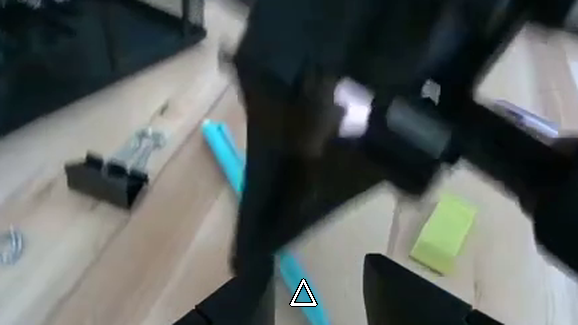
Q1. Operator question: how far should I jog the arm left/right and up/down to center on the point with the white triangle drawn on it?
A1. left by 0 centimeters, then down by 4 centimeters

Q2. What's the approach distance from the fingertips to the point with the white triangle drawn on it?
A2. 6 centimeters

